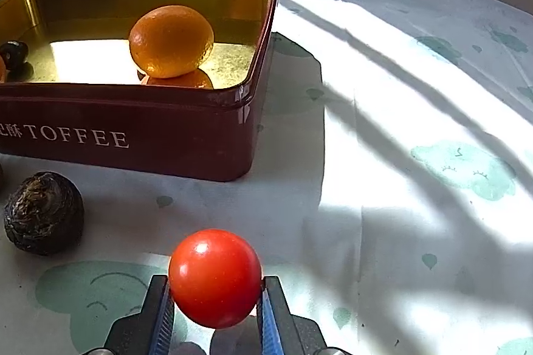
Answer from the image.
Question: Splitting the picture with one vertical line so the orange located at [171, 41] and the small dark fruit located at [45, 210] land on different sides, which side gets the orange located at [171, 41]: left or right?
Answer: right

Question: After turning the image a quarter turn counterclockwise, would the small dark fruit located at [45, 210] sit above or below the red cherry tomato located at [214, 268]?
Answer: below

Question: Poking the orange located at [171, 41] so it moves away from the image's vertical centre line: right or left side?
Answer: right

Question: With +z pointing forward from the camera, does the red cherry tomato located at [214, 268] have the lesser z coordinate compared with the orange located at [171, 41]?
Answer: yes

